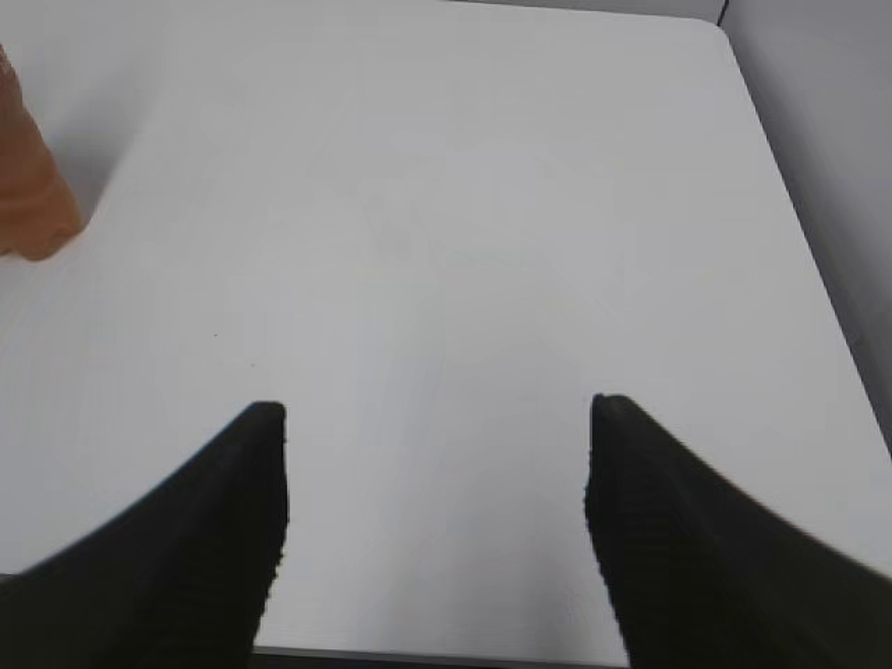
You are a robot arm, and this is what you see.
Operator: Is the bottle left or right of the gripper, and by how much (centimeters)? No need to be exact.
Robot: Roughly 23 centimeters left for the bottle.
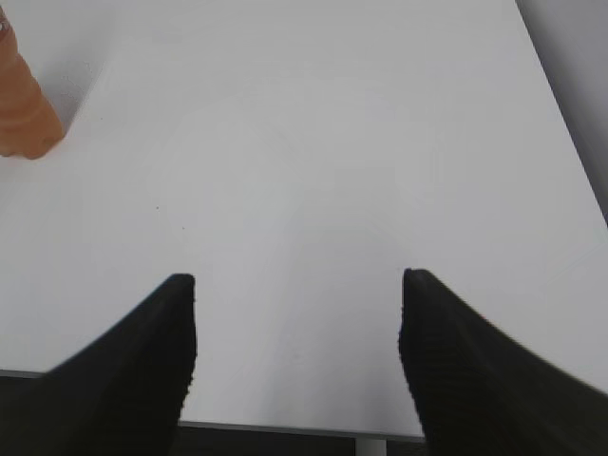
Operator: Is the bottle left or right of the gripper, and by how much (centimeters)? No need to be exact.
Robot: Roughly 23 centimeters left for the bottle.
